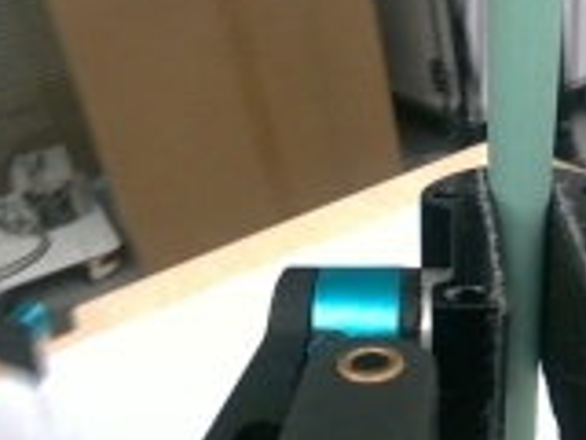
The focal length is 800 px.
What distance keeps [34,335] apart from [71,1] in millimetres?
1579

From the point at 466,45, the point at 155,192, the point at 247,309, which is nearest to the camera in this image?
the point at 247,309

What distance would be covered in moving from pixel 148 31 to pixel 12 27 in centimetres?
71.6

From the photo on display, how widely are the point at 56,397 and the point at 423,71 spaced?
2003 millimetres

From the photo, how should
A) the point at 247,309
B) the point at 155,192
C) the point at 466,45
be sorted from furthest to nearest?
1. the point at 155,192
2. the point at 466,45
3. the point at 247,309

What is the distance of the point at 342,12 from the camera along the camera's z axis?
6.560 feet

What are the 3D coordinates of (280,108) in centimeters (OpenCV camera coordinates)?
(-2.4, -27.8, 201.2)

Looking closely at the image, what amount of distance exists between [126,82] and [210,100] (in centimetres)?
19.3

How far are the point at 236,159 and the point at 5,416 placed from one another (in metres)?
1.493

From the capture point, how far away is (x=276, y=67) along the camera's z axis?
197.4 cm

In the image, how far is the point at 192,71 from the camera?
6.266ft

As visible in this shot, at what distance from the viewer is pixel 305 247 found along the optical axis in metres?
0.664

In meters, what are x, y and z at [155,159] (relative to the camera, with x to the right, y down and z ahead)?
(-0.311, -0.143, 1.954)

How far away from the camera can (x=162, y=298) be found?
65.6 cm

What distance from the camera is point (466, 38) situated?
1.384 m

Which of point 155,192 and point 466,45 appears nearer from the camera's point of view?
point 466,45

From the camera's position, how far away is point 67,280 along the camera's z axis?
2.160 meters

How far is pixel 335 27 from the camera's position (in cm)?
200.5

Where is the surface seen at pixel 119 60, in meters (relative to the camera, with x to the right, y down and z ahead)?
(-0.376, -0.355, 1.857)

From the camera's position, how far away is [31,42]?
2.417 meters

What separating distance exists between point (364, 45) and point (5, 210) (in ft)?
3.511

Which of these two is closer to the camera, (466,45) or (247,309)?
(247,309)
